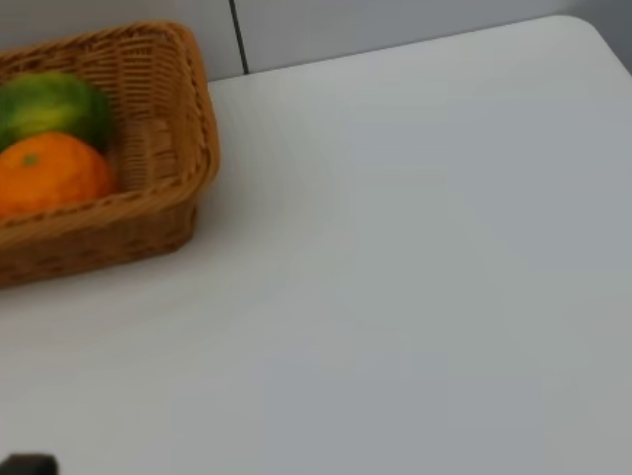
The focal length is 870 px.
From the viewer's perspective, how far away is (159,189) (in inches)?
19.26

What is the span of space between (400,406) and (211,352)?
111mm

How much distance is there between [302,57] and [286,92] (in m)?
0.039

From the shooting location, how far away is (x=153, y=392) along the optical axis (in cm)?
46.8

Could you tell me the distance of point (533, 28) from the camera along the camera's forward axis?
683mm

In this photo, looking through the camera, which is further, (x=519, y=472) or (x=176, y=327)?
(x=176, y=327)

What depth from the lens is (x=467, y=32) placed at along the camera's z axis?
0.690m

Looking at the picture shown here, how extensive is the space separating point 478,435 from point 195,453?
140 millimetres

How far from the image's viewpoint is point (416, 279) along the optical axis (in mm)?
503

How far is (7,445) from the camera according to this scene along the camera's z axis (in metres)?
0.455

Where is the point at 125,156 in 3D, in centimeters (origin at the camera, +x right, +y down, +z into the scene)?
(-12.9, -5.5, 60.5)

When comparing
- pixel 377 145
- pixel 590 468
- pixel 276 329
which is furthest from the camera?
pixel 377 145

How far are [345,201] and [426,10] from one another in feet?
0.648

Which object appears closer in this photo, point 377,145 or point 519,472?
point 519,472

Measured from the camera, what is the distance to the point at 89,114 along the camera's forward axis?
567mm

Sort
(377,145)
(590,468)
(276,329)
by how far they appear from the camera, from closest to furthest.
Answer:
(590,468)
(276,329)
(377,145)

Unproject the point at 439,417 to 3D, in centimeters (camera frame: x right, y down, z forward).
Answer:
(6.2, 9.0, 43.2)

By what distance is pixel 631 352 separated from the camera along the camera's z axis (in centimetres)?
44.6

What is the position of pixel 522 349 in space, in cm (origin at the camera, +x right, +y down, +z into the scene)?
(10.9, 5.9, 45.6)

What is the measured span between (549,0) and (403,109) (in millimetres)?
163

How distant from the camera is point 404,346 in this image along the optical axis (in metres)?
0.468

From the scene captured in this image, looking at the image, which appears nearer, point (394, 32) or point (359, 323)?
point (359, 323)

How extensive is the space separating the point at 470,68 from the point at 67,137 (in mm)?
295
